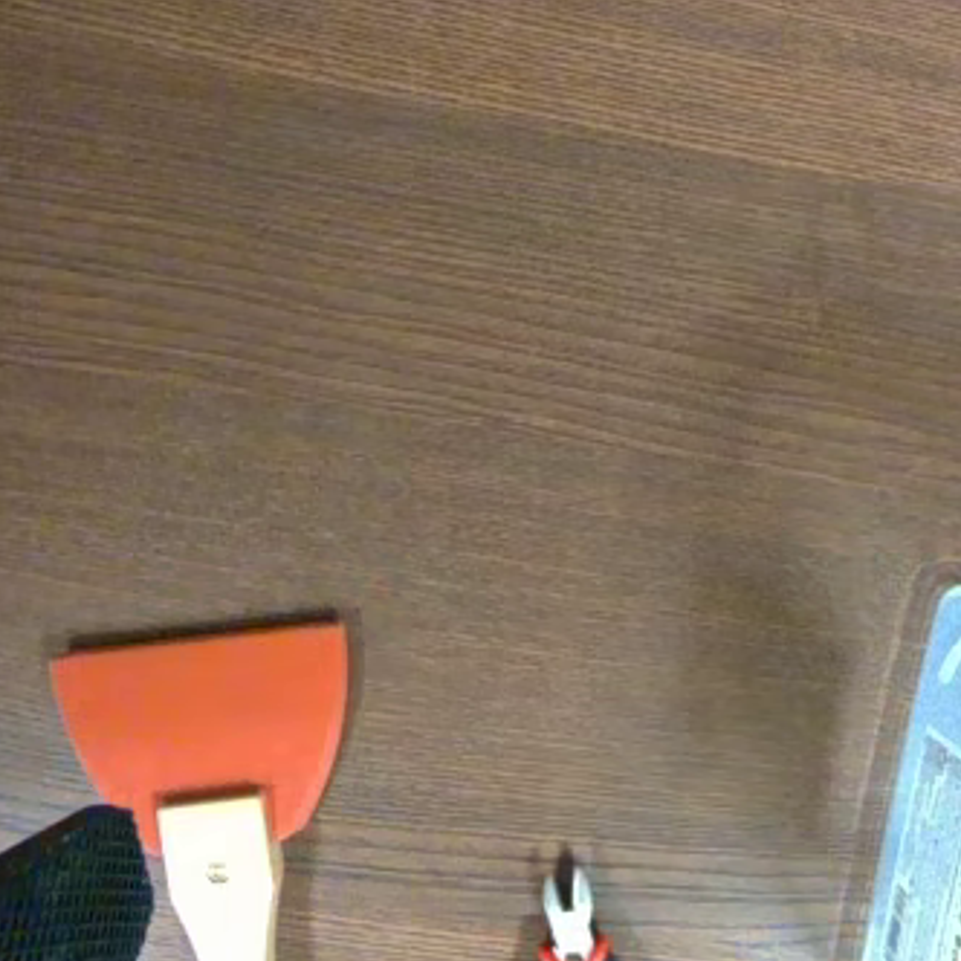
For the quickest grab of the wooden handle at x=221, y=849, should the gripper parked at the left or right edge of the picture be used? left
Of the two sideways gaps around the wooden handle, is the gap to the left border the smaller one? yes
